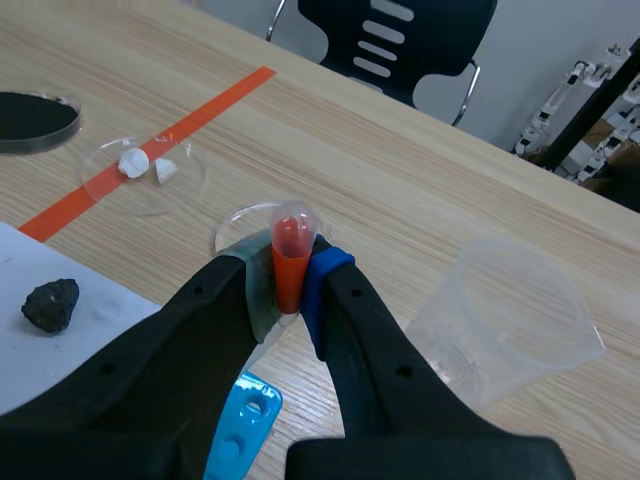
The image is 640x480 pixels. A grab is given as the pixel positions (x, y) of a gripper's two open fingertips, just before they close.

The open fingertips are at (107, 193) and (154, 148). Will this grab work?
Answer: Yes

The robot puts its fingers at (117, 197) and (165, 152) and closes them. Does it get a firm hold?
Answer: No

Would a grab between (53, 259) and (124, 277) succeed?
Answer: No

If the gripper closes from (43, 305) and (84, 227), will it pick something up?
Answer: No

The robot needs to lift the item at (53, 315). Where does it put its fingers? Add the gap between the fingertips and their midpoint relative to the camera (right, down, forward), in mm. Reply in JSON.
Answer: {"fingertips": [[19, 296], [93, 321]], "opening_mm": 44, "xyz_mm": [-153, 41, 220]}

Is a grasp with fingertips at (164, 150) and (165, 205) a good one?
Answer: Yes

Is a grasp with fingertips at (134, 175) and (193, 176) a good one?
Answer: No

